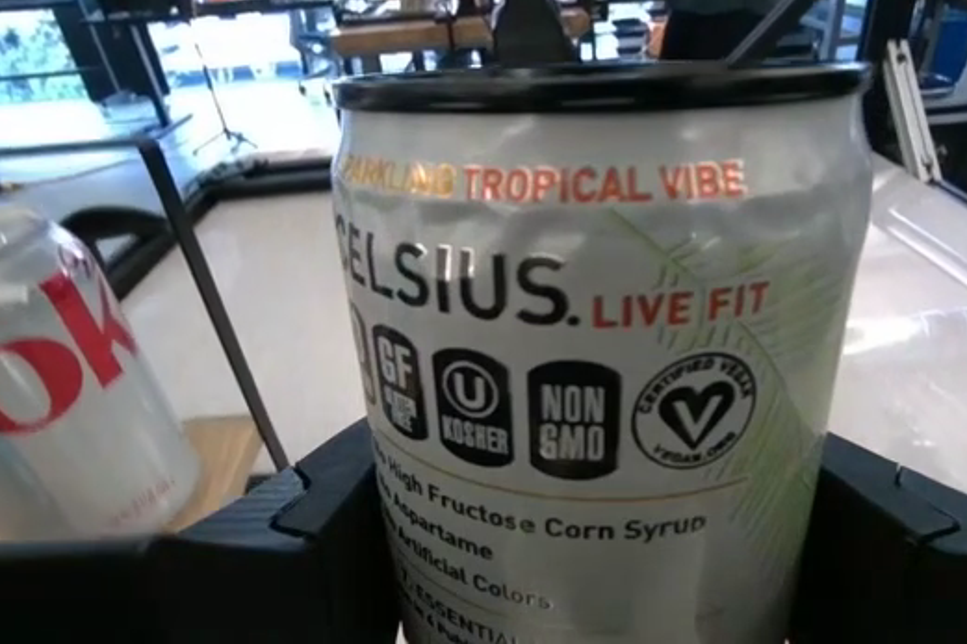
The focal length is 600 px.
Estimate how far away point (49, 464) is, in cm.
19.1
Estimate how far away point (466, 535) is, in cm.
6.5
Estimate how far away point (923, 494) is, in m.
0.07
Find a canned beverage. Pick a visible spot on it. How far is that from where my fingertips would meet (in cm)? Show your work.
Where the fingertips would meet: at (578, 421), depth ~ 11.0 cm
Canned beverage: at (600, 216), depth ~ 5.0 cm
Forward = object depth - fingertip depth = 5.0 - 11.0 = -6.0 cm
Right of the fingertips ~ -0.4 cm
Down from the fingertips ~ -2.7 cm
Straight-line distance = sqrt(forward**2 + right**2 + down**2) = sqrt((-6.0)**2 + (-0.4)**2 + (-2.7)**2) = 6.6 cm
